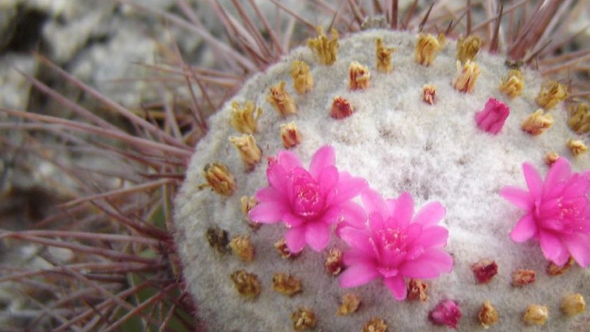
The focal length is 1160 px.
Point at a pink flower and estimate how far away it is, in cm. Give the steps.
Location: (308, 198)
Endpoints: (257, 201), (366, 188)
Size in the image = sqrt((366 - 257)**2 + (201 - 188)**2) = 110 px
Real size ~ 1.8 cm
Distance from the camera = focal length * real size / size in the image = 1160 * 1.8 / 110 = 19.0 cm
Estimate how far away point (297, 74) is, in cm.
20.7
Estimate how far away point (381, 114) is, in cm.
20.4
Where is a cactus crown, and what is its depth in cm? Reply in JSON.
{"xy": [399, 229], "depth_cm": 18.2}
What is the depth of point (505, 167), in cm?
20.1
